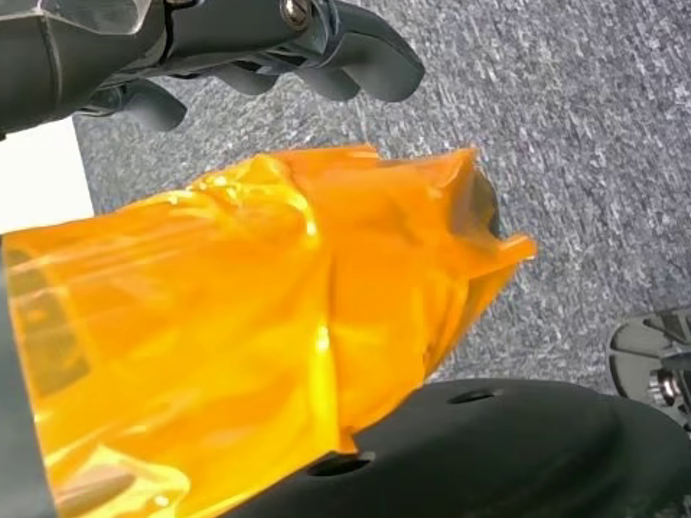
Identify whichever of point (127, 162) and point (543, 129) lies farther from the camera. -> point (127, 162)
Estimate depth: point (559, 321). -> about 23.5 inches
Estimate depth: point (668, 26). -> about 20.3 inches
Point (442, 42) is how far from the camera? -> about 25.3 inches
